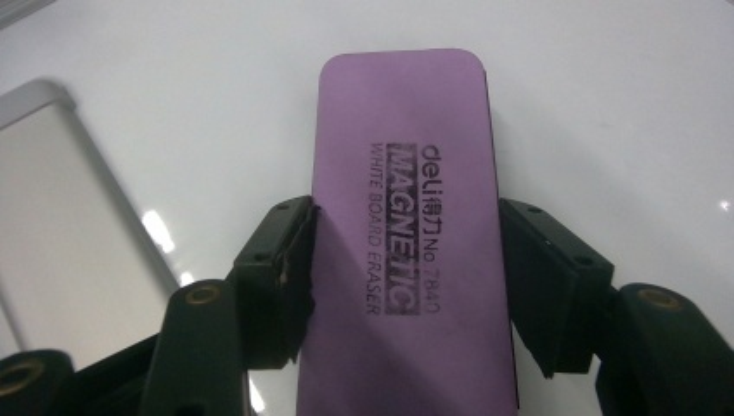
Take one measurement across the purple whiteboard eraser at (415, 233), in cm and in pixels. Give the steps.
Real span ≈ 4.2 cm
Edges: (317, 233), (499, 233)
Span in pixels = 499 - 317 = 182 px
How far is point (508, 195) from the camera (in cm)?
12.9
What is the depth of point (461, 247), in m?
0.08
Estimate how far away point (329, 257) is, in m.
0.09
